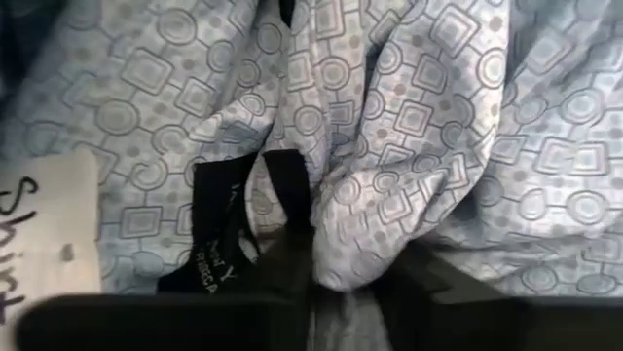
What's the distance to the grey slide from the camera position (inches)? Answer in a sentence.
I don't see the grey slide anywhere in the frame.
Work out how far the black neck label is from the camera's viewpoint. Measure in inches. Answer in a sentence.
The scene depth at the black neck label is 4.1 in.
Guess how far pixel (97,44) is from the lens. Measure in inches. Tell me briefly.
The distance between the lens and pixel (97,44) is 4.1 in.
